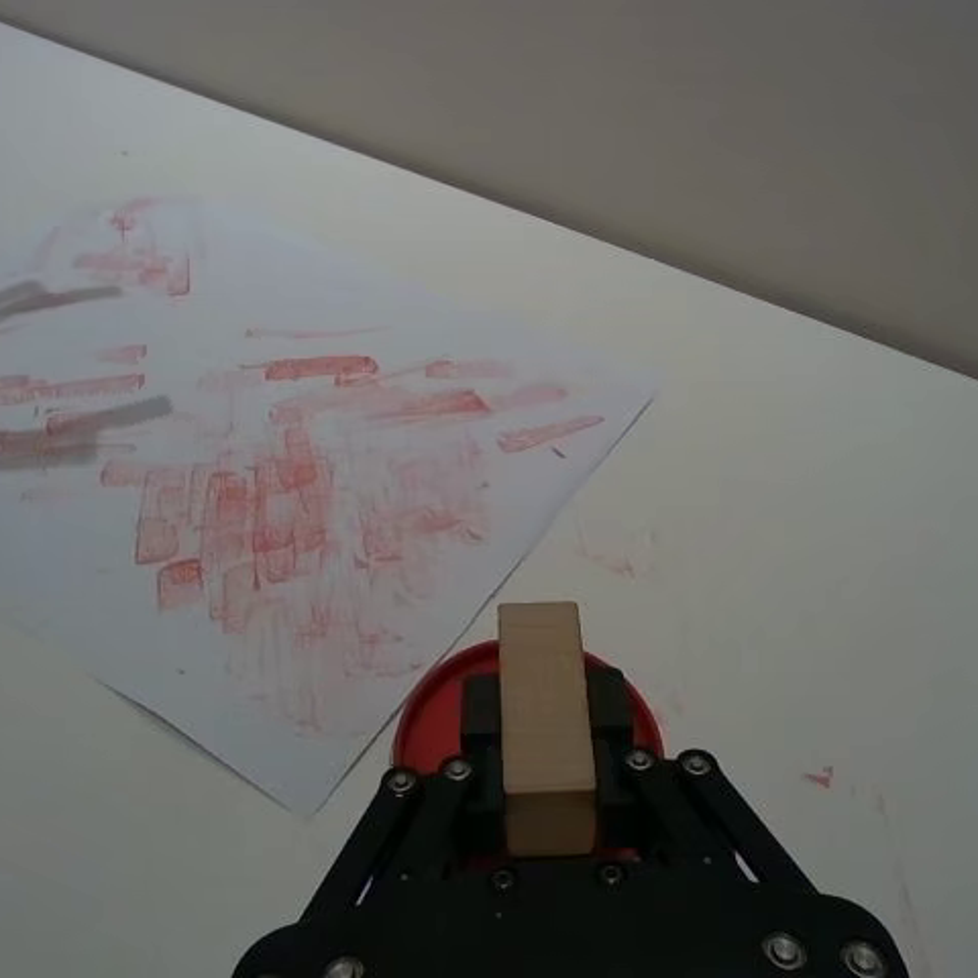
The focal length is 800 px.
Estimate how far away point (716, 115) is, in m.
0.357
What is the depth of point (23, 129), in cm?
43.6
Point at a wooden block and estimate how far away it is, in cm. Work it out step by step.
Pixel: (549, 763)
Edges: (501, 731), (589, 727)
Size in pixels = √((589 - 501)² + (731 - 727)²) = 88 px
True size ≈ 1.6 cm
Distance from the camera = focal length × true size / size in pixels = 800 × 1.6 / 88 = 14.5 cm
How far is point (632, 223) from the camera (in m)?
0.402
